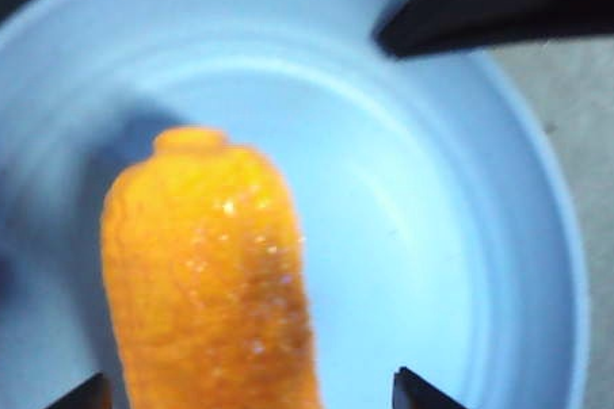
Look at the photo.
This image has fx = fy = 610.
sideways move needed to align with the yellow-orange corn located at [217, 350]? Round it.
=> Should be 0.01 metres to the left.
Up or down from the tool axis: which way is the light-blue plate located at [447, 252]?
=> You'd move down.
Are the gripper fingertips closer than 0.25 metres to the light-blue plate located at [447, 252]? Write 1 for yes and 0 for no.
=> 1
